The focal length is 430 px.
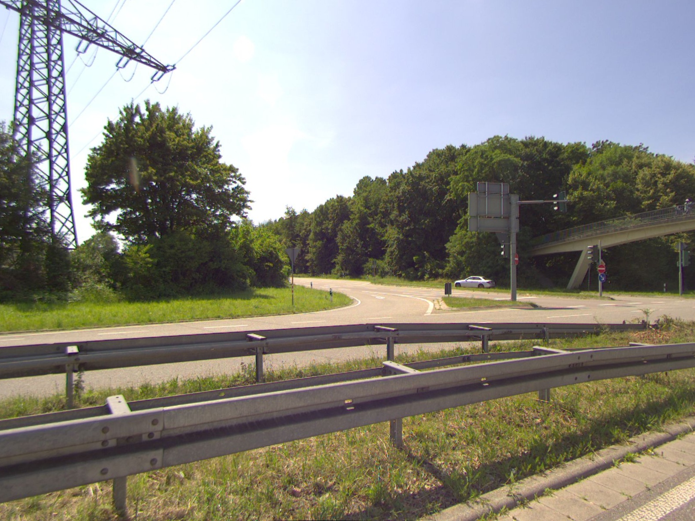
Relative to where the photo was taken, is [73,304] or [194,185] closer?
[73,304]

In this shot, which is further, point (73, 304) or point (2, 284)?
point (2, 284)

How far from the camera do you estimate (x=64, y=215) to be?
26.3 metres

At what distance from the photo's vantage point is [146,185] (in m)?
26.6

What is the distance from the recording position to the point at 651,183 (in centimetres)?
5367

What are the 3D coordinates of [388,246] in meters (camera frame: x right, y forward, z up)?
(6.80, 72.83, 2.19)

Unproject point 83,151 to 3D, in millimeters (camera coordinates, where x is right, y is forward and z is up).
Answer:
(-16699, 26258, 6653)

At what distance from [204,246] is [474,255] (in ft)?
130

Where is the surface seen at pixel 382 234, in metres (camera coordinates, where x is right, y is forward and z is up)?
(6.49, 79.84, 4.62)

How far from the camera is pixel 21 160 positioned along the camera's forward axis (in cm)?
1928

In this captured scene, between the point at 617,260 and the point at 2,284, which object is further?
the point at 617,260

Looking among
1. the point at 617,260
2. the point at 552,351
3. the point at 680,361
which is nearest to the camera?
the point at 680,361

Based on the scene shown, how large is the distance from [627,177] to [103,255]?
196 feet

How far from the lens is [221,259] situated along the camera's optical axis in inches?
951

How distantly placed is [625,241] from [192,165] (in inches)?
1887

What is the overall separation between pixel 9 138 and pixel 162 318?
14211 millimetres

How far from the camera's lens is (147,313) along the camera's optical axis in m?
14.6

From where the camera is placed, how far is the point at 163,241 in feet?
72.1

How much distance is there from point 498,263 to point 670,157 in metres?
23.9

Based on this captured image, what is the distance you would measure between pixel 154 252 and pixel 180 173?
518cm

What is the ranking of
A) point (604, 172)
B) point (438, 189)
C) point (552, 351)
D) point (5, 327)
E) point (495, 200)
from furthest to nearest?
point (438, 189)
point (604, 172)
point (495, 200)
point (5, 327)
point (552, 351)

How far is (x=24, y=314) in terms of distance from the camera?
1341 cm

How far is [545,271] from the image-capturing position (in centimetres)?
5542
